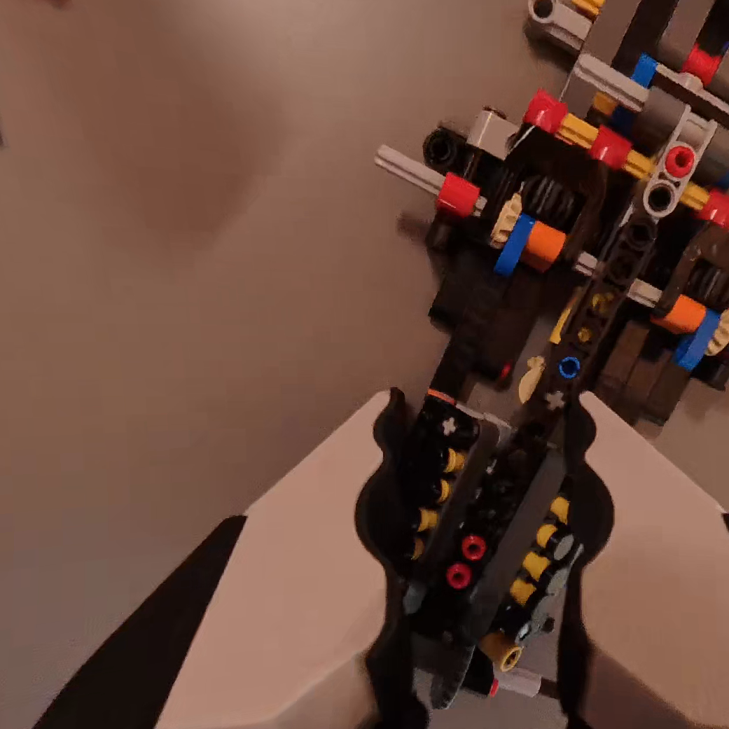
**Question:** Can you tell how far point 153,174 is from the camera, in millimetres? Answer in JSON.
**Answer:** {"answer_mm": 160}

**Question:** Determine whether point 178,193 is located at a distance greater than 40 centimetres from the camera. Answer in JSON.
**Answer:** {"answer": false}

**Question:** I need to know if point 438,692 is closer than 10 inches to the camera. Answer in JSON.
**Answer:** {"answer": true}

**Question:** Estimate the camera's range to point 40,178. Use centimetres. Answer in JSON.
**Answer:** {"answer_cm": 16.3}

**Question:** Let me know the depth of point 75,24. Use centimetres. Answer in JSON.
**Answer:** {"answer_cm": 15.9}

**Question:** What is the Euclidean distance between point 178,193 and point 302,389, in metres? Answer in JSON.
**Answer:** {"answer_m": 0.055}

